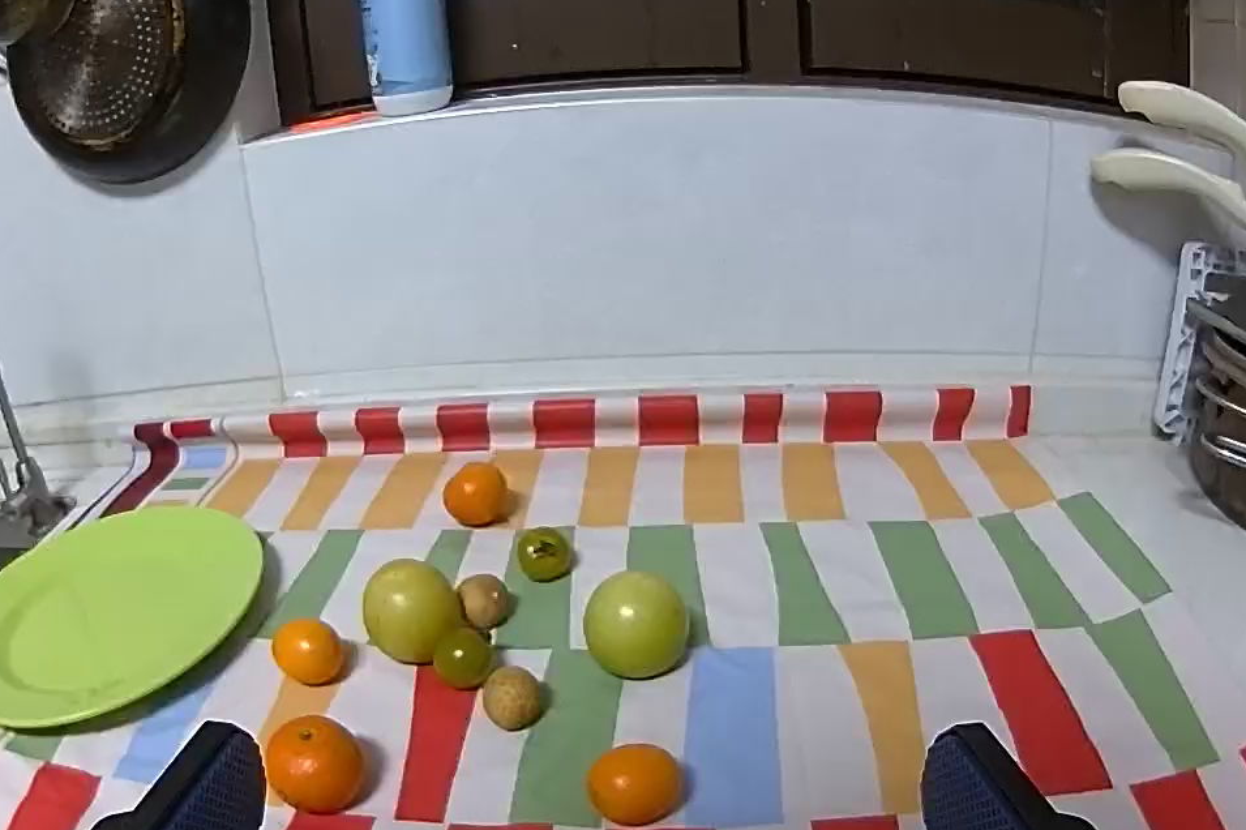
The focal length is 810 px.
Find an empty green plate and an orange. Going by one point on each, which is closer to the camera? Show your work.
Empty green plate: at (106, 616), depth ≈ 42.1 cm
Orange: at (634, 782), depth ≈ 28.6 cm
Compare the depths: 28.6 < 42.1
Closer: orange
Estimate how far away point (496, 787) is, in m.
0.31
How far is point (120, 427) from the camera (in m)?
0.61
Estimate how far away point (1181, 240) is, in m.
0.49
